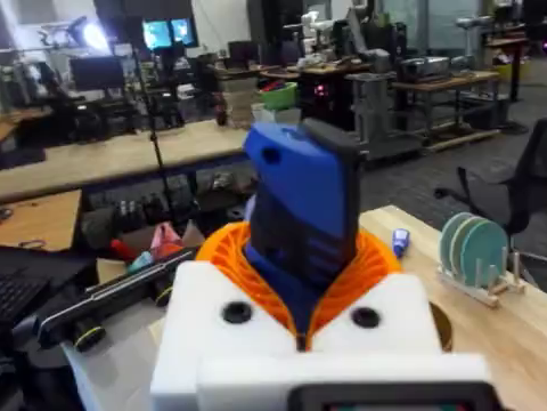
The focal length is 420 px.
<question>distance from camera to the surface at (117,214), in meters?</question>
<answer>2.101</answer>
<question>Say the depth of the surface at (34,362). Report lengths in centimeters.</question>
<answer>30.0</answer>
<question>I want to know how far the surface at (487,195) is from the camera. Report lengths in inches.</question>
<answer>68.5</answer>
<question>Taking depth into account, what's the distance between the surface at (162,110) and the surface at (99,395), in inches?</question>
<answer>104.1</answer>
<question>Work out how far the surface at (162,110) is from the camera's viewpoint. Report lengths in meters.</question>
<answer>2.750</answer>
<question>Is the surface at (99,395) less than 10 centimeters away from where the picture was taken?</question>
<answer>no</answer>
